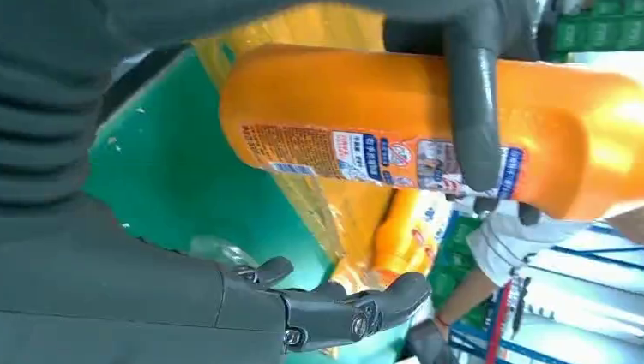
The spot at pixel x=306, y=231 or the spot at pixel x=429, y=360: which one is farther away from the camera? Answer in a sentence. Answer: Of the spot at pixel x=306, y=231 and the spot at pixel x=429, y=360, the one sitting further away is the spot at pixel x=429, y=360.
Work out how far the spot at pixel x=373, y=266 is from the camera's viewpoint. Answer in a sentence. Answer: The spot at pixel x=373, y=266 is at a depth of 0.523 meters.
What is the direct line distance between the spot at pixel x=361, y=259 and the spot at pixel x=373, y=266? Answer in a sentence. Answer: A string stretched from the spot at pixel x=361, y=259 to the spot at pixel x=373, y=266 would measure 0.020 meters.
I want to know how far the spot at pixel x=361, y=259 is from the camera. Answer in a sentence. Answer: As far as I can tell, the spot at pixel x=361, y=259 is 0.521 meters from the camera.
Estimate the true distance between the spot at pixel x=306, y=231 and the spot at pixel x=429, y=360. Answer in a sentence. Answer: The actual distance between the spot at pixel x=306, y=231 and the spot at pixel x=429, y=360 is close to 0.629 meters.
